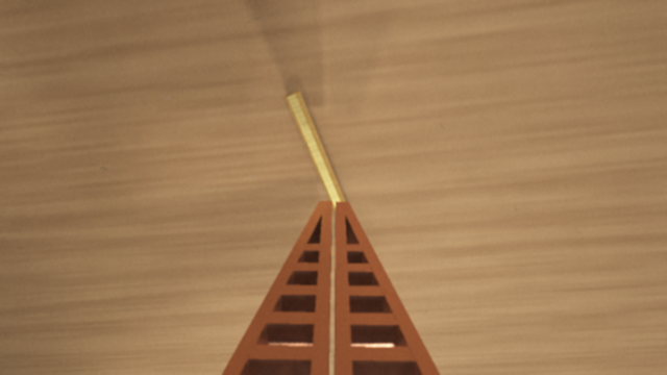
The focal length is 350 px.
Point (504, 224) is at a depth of 146mm.
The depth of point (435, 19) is 114mm.
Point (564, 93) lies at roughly 122mm from the camera.
